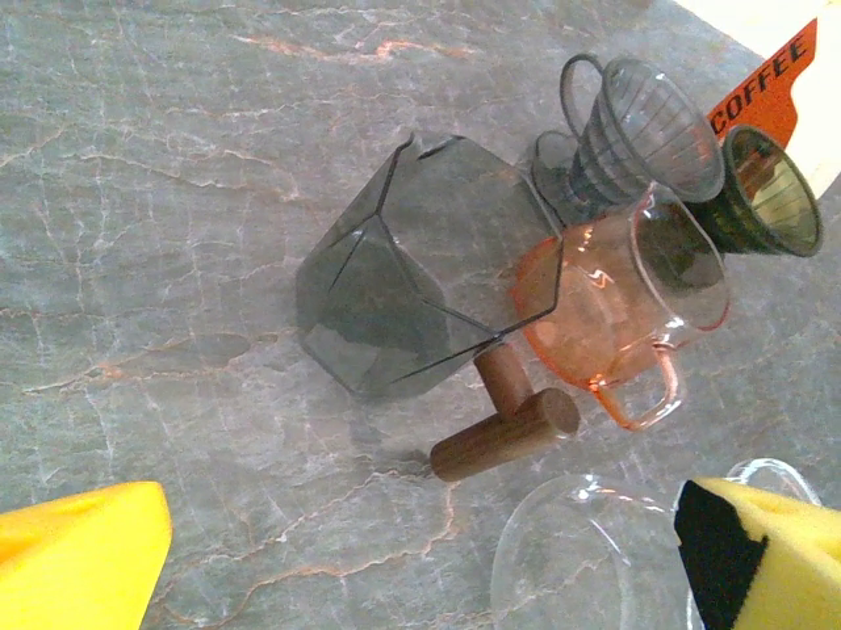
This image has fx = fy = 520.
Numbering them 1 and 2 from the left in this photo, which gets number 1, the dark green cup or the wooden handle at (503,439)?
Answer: the wooden handle
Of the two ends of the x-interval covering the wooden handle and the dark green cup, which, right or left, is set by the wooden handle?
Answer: left
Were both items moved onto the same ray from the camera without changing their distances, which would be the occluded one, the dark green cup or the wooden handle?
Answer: the dark green cup
